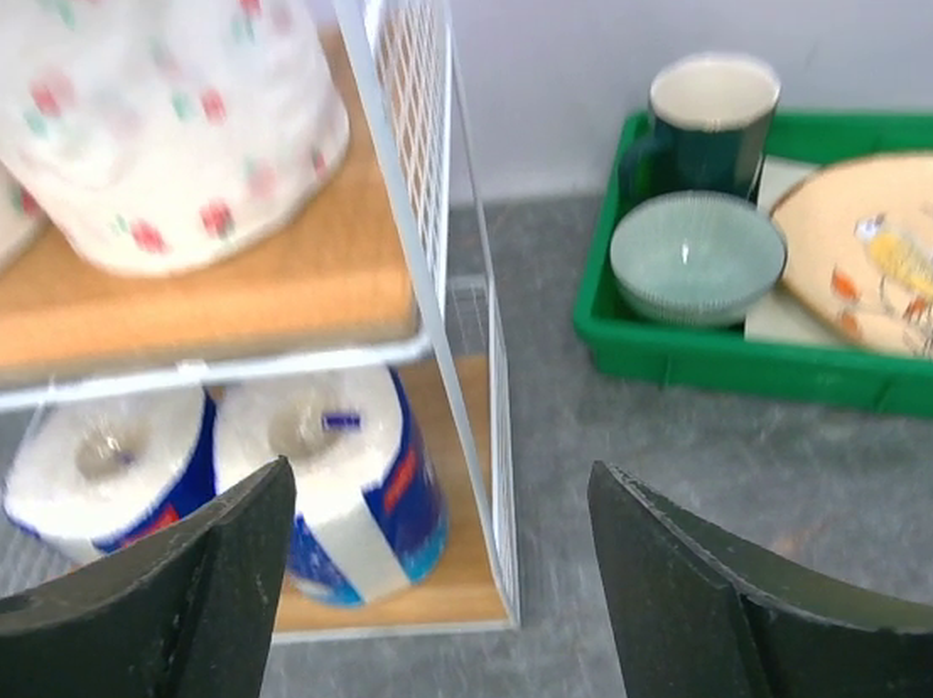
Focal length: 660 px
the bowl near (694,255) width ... 10.9 cm
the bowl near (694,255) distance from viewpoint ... 45.2 cm
